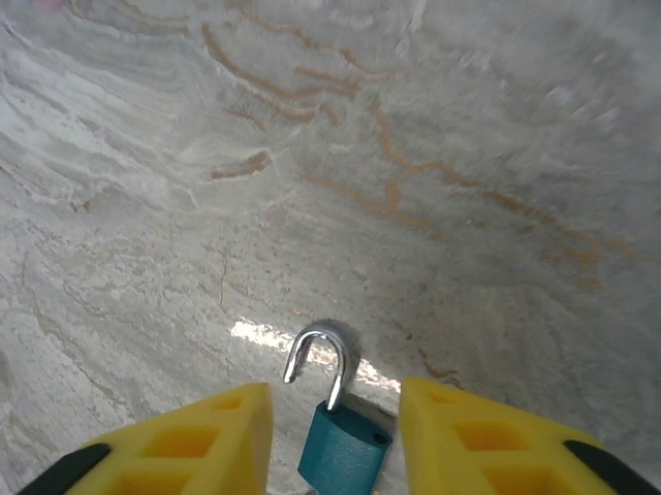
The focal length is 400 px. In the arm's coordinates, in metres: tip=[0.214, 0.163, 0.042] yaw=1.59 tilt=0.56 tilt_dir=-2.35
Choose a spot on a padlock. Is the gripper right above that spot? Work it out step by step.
Padlock: pixel (346, 455)
Spot straight below the gripper: (377, 358)
Gap right in the image ≈ -0.007 m
Gap up in the image ≈ -0.027 m
Image right, in the arm's axes = (cos(yaw), sin(yaw)) = (cos(1.59), sin(1.59)) = (-0.019, 1.000)
Image up, in the arm's axes = (-sin(yaw), cos(yaw)) = (-1.000, -0.019)
Move = gap right · image right + gap up · image up = -0.007 · (-0.019, 1.000) + (-0.027) · (-1.000, -0.019) = (0.027, -0.006) m
Goal = tip + move = (0.214, 0.163) + (0.027, -0.006) = (0.241, 0.157) m
Distance to move = √(0.027² + (-0.006)²) = 0.028 m
Lined up (within 0.02 m)? 0.028 ≥ 0.02, so no
